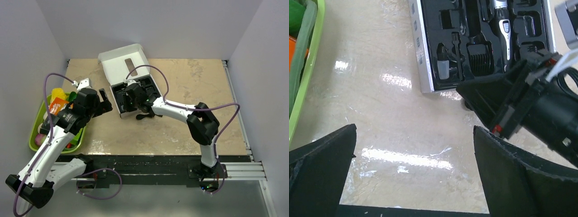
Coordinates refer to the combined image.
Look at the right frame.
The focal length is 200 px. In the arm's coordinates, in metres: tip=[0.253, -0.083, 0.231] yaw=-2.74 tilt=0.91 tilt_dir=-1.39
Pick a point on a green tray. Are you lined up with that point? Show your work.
Green tray: pixel (306, 37)
Spot straight below the gripper: (385, 114)
Gap right in the picture ≈ -0.100 m
Gap up in the picture ≈ 0.091 m
Picture right, in the arm's axes = (cos(yaw), sin(yaw)) = (cos(-2.74), sin(-2.74)) = (-0.920, -0.391)
Picture up, in the arm's axes = (-sin(yaw), cos(yaw)) = (0.391, -0.920)
Move = gap right * picture right + gap up * picture up = -0.100 * (-0.920, -0.391) + 0.091 * (0.391, -0.920) = (0.128, -0.045) m
Goal = tip + move = (0.253, -0.083) + (0.128, -0.045) = (0.381, -0.128) m
Distance to move = sqrt(0.128^2 + (-0.045)^2) = 0.136 m
Lined up (within 0.02 m)? 0.136 >= 0.02, so no
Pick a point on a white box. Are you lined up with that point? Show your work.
White box: pixel (417, 37)
Spot straight below the gripper: (385, 114)
Gap right in the picture ≈ 0.051 m
Gap up in the picture ≈ 0.135 m
Picture right, in the arm's axes = (cos(yaw), sin(yaw)) = (cos(-2.74), sin(-2.74)) = (-0.920, -0.391)
Picture up, in the arm's axes = (-sin(yaw), cos(yaw)) = (0.391, -0.920)
Move = gap right * picture right + gap up * picture up = 0.051 * (-0.920, -0.391) + 0.135 * (0.391, -0.920) = (0.006, -0.144) m
Goal = tip + move = (0.253, -0.083) + (0.006, -0.144) = (0.259, -0.227) m
Distance to move = sqrt(0.006^2 + (-0.144)^2) = 0.144 m
Lined up (within 0.02 m)? 0.144 >= 0.02, so no
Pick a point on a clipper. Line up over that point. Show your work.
Clipper: pixel (500, 19)
Spot straight below the gripper: (385, 114)
Gap right in the picture ≈ 0.206 m
Gap up in the picture ≈ 0.178 m
Picture right, in the arm's axes = (cos(yaw), sin(yaw)) = (cos(-2.74), sin(-2.74)) = (-0.920, -0.391)
Picture up, in the arm's axes = (-sin(yaw), cos(yaw)) = (0.391, -0.920)
Move = gap right * picture right + gap up * picture up = 0.206 * (-0.920, -0.391) + 0.178 * (0.391, -0.920) = (-0.120, -0.244) m
Goal = tip + move = (0.253, -0.083) + (-0.120, -0.244) = (0.133, -0.327) m
Distance to move = sqrt((-0.120)^2 + (-0.244)^2) = 0.272 m
Lined up before moving (within 0.02 m)? 0.272 >= 0.02, so no
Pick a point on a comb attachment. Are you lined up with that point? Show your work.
Comb attachment: pixel (479, 59)
Spot straight below the gripper: (385, 114)
Gap right in the picture ≈ 0.163 m
Gap up in the picture ≈ 0.099 m
Picture right, in the arm's axes = (cos(yaw), sin(yaw)) = (cos(-2.74), sin(-2.74)) = (-0.920, -0.391)
Picture up, in the arm's axes = (-sin(yaw), cos(yaw)) = (0.391, -0.920)
Move = gap right * picture right + gap up * picture up = 0.163 * (-0.920, -0.391) + 0.099 * (0.391, -0.920) = (-0.111, -0.155) m
Goal = tip + move = (0.253, -0.083) + (-0.111, -0.155) = (0.142, -0.238) m
Distance to move = sqrt((-0.111)^2 + (-0.155)^2) = 0.191 m
Lined up (within 0.02 m)? 0.191 >= 0.02, so no
